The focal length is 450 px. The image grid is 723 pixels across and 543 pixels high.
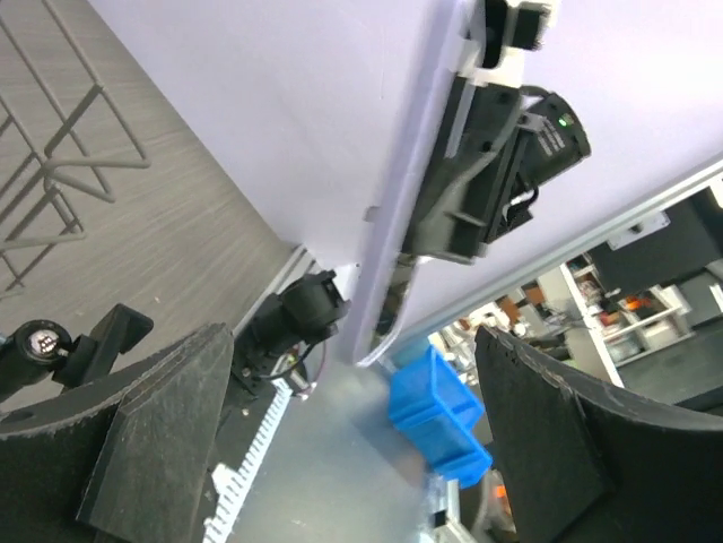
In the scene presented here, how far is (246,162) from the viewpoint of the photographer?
2.856 ft

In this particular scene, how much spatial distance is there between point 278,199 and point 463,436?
1.909 feet

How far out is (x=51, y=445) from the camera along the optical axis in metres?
0.06

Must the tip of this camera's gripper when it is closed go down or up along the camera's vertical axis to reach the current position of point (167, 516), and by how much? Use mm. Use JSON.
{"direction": "down", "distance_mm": 35}

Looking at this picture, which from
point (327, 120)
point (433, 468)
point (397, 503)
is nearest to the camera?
point (397, 503)

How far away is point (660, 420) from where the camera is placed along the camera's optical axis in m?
0.06

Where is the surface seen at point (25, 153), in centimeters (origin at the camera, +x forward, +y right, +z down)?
(48.5, -37.3, -13.3)

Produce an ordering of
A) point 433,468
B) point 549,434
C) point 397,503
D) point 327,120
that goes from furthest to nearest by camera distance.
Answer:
1. point 433,468
2. point 327,120
3. point 397,503
4. point 549,434

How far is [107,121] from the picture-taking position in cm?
62.5

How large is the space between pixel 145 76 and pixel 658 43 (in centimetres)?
84.5

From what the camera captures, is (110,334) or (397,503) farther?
(397,503)

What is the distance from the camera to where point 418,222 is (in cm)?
20.0

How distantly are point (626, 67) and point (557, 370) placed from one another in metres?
0.79

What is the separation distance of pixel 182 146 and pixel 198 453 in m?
0.74

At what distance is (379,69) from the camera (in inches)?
30.29

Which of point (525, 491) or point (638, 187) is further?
point (638, 187)

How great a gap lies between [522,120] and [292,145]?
2.127 feet

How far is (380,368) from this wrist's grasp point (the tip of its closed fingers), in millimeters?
811

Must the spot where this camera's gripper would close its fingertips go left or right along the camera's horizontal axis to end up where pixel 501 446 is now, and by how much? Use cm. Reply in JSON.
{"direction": "right", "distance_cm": 4.1}

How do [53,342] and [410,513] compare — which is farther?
[410,513]

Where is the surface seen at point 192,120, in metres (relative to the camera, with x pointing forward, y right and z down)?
(0.850, -0.328, -0.296)

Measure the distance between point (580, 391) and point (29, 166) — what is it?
1.917 ft

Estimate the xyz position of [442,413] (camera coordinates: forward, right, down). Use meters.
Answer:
(0.807, 0.145, 0.254)

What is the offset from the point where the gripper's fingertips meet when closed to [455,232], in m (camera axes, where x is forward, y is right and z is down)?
(0.104, 0.057, -0.042)

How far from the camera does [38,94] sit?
1.781 feet

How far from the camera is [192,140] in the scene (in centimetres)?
79.2

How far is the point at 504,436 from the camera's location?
0.12 metres
